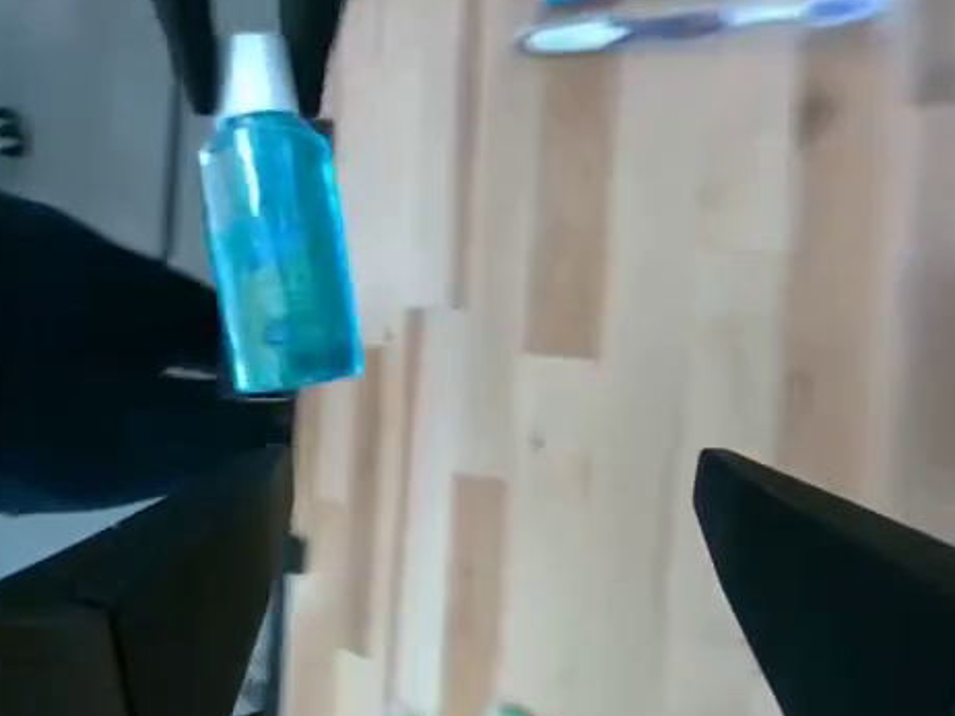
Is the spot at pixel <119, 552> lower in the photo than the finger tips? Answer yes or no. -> yes
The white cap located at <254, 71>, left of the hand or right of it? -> left
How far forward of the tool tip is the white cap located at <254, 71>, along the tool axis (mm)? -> 81 millimeters
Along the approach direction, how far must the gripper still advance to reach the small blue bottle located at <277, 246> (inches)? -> 2.8 inches
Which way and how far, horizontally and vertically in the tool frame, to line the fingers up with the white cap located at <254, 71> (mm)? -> left 54 millimeters; up 64 millimeters
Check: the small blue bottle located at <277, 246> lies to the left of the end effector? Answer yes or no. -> yes
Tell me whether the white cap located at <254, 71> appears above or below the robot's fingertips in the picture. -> above
